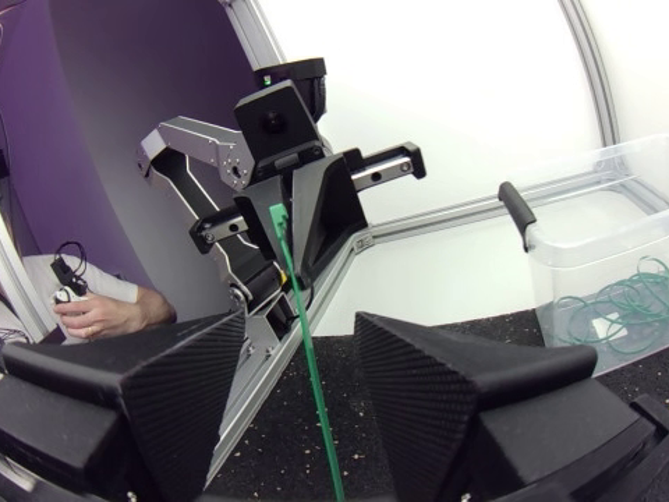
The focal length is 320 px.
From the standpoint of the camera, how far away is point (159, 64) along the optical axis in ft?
3.999

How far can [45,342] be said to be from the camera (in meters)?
0.185

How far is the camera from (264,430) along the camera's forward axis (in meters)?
0.345

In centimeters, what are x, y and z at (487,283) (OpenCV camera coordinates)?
(24.4, 5.4, 46.3)

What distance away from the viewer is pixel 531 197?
61.2cm

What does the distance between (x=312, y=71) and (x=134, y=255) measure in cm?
120.9

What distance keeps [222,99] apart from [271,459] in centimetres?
183.4

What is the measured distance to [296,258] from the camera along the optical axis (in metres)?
0.132

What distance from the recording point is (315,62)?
221 mm

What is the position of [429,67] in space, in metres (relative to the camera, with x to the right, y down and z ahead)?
(0.218, -0.393, 0.586)

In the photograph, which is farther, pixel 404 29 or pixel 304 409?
pixel 404 29

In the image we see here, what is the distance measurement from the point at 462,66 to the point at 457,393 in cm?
71.1

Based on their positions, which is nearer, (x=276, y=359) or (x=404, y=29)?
(x=276, y=359)

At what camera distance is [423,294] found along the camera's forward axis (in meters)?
0.513

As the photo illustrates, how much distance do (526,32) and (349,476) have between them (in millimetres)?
819

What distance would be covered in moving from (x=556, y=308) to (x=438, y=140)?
21.37 inches

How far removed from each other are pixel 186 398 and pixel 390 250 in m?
0.679

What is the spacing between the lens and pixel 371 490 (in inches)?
9.11

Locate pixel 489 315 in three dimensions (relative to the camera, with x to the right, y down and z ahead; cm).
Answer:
(21.7, 9.1, 39.8)

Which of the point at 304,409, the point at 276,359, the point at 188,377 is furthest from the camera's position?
the point at 276,359

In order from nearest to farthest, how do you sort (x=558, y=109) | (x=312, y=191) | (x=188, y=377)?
1. (x=188, y=377)
2. (x=312, y=191)
3. (x=558, y=109)

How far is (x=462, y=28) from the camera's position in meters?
0.515

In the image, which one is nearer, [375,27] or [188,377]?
[188,377]
